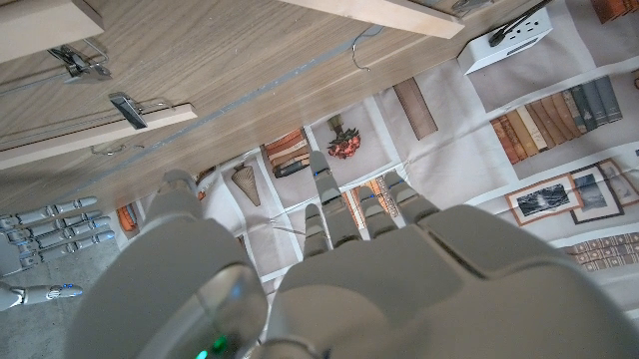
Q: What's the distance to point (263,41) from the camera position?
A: ~27.6 centimetres.
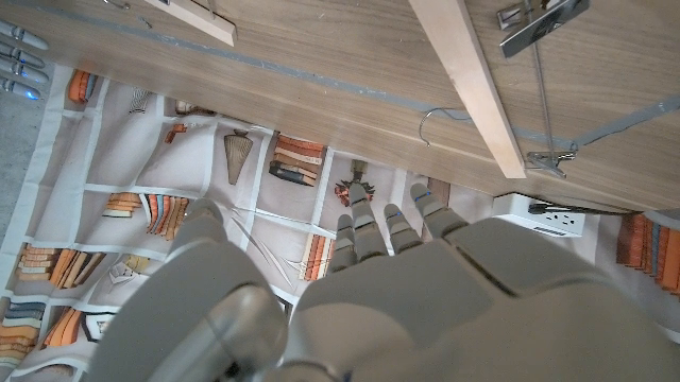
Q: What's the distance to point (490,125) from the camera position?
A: ~27.3 centimetres.
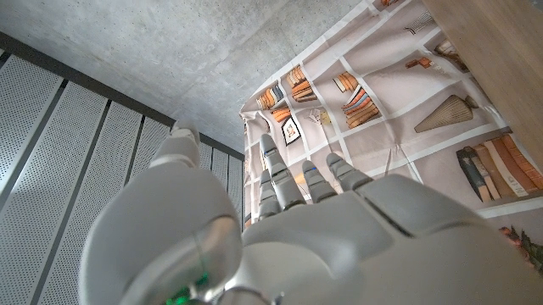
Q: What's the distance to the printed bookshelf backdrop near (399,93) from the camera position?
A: ~62.2 centimetres.
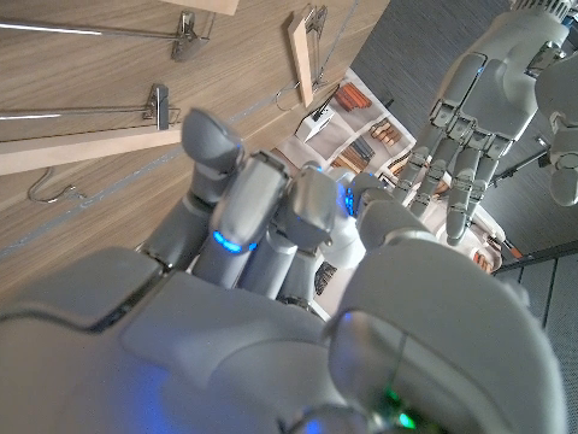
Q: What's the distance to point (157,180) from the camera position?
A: ~47.4 centimetres.
